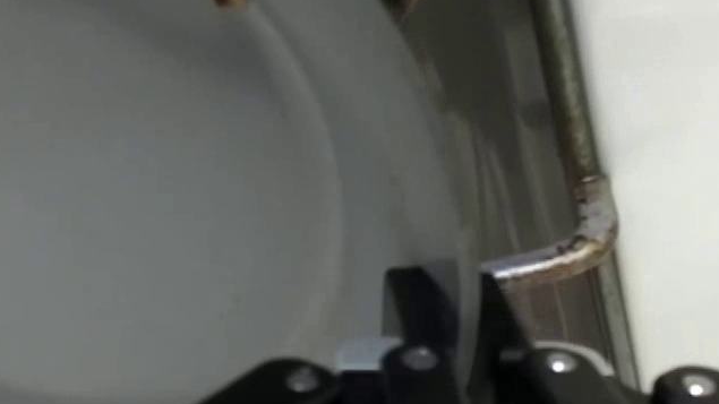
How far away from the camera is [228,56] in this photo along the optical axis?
0.544 ft

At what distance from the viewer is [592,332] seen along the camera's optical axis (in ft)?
0.846

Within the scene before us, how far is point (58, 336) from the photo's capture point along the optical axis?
206mm

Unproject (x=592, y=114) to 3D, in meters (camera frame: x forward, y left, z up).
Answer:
(0.219, -0.059, 0.022)

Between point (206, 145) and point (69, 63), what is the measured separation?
0.107 feet

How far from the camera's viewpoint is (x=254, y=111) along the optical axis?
0.563 ft

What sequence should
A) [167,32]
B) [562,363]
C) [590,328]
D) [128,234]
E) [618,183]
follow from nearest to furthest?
1. [562,363]
2. [167,32]
3. [128,234]
4. [618,183]
5. [590,328]

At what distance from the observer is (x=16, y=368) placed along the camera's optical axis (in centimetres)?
21.3

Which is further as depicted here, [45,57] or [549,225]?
[549,225]

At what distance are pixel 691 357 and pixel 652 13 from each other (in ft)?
0.366

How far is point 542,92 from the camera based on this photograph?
0.719 ft

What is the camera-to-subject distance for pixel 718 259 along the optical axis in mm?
241

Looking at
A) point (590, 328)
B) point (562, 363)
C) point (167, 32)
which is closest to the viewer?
point (562, 363)

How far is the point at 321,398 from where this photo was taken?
0.116 metres

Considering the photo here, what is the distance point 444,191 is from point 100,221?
83 millimetres

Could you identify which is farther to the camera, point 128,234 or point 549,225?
point 549,225

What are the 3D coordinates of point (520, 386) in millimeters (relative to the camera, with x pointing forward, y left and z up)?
(130, -25, -29)

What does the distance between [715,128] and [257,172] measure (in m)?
0.120

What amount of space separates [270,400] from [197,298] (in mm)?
86

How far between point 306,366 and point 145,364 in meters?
0.099

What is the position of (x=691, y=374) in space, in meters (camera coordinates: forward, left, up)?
(0.127, -0.049, -0.026)

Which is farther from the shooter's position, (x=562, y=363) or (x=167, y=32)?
(x=167, y=32)

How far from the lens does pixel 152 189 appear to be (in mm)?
182
